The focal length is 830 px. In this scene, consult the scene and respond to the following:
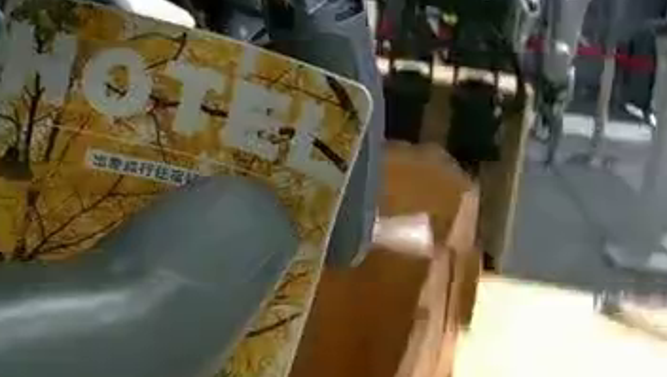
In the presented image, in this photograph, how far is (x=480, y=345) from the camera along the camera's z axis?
48.4 centimetres

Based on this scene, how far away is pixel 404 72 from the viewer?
220.6cm

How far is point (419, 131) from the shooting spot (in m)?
2.265

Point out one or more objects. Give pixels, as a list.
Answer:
- hotel card [116,211]

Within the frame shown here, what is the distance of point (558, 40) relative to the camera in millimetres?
2099
